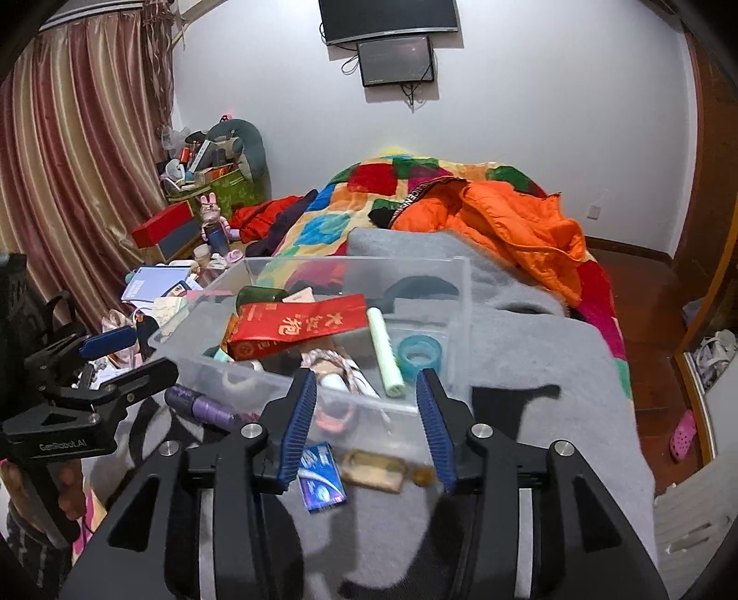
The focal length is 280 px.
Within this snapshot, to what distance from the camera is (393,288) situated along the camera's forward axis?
0.913ft

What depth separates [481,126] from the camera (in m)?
1.272

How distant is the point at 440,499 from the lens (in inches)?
5.76

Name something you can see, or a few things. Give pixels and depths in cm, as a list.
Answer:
- red packet (295,326): 24.5 cm
- pale green tube (385,353): 23.9 cm
- orange jacket (508,222): 40.1 cm
- gold card (374,466): 16.4 cm
- purple tube (199,406): 20.1 cm
- grey blanket (531,369): 21.1 cm

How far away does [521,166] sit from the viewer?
4.417ft

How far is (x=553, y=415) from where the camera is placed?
0.568 feet

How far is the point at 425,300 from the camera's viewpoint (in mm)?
276

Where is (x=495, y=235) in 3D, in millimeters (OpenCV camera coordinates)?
(212, -115, 413)

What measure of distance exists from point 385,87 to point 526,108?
2.659 feet

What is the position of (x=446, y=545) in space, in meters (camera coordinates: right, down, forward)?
(0.049, 0.142, 0.119)

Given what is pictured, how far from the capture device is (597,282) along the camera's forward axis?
1.618ft

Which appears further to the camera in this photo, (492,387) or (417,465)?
(492,387)

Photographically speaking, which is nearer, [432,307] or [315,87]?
[432,307]

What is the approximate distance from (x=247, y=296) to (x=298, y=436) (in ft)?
0.800

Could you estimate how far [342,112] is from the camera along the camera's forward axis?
4.654 ft

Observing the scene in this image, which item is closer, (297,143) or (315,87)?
(315,87)

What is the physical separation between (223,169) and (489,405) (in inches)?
73.80

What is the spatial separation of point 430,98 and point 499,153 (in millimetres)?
509
